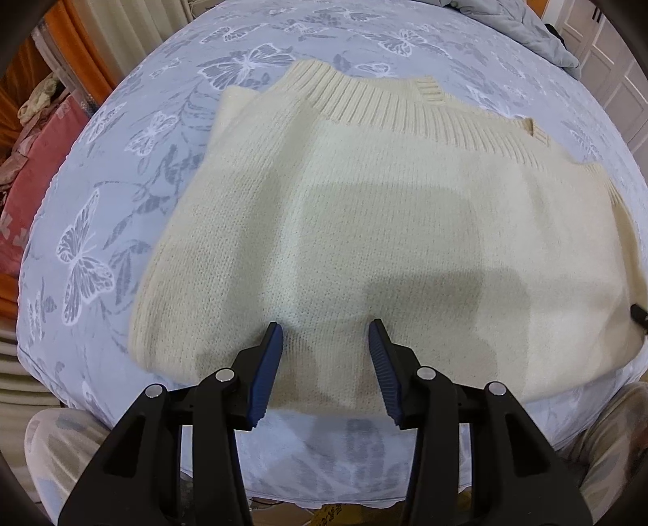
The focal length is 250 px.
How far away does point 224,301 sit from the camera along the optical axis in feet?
0.36

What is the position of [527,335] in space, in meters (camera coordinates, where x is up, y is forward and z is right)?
(-0.049, 0.122, 0.140)

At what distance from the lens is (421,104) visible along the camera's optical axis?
17.4 centimetres

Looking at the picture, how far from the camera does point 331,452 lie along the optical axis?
0.383ft

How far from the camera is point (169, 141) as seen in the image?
0.622 feet

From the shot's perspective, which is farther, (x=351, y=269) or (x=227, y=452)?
(x=351, y=269)

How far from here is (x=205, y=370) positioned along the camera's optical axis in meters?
0.10

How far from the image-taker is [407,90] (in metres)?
0.18

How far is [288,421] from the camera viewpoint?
12.3 centimetres

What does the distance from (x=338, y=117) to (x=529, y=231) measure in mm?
168

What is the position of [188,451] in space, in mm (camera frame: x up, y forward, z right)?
(-126, 113, -90)

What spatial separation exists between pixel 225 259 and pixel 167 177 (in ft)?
0.42

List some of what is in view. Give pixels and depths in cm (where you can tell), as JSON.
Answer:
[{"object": "grey quilt", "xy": [526, 28]}, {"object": "pink blanket", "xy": [36, 170]}, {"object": "cream knit sweater", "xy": [364, 226], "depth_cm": 13.9}]

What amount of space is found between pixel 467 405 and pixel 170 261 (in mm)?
137

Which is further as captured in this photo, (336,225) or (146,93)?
(146,93)

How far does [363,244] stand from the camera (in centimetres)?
13.6

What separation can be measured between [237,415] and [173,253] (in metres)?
0.08
